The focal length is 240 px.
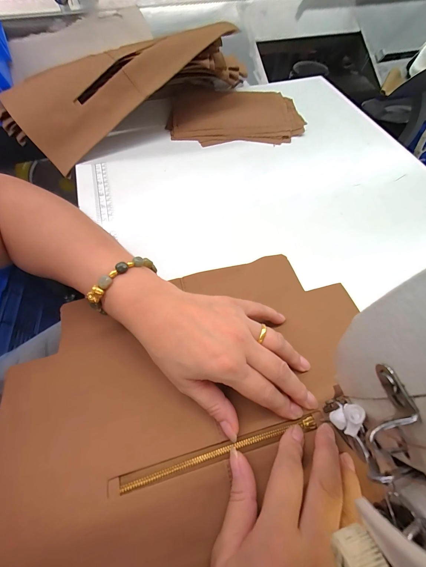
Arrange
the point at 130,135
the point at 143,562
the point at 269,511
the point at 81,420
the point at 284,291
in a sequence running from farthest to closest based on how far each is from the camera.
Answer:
the point at 130,135 → the point at 284,291 → the point at 81,420 → the point at 143,562 → the point at 269,511

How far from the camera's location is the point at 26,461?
0.641ft

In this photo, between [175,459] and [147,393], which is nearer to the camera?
[175,459]

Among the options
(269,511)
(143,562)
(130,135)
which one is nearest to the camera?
(269,511)

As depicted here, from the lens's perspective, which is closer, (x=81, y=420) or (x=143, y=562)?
(x=143, y=562)

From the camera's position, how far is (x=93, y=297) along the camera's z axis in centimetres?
20.6

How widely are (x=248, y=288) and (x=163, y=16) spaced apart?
864 mm

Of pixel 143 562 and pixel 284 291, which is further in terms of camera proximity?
pixel 284 291

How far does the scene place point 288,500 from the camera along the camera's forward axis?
149mm

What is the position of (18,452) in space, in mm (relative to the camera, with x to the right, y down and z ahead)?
(-162, 141, 198)

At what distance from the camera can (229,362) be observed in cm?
18.0

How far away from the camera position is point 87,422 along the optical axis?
208 millimetres

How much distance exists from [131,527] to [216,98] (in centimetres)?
58.2

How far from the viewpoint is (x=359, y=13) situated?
28.98 inches

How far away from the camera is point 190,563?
167 millimetres

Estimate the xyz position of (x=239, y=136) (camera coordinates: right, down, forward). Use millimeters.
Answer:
(47, -255, 412)

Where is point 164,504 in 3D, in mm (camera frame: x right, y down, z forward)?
(-36, 168, 180)

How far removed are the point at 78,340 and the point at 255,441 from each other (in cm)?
19.5

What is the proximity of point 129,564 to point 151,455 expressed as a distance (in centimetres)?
6.3

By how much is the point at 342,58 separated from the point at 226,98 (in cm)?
225.5

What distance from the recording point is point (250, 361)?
0.624 feet

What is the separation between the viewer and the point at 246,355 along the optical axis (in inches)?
7.43

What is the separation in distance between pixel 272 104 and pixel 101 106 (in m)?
0.298
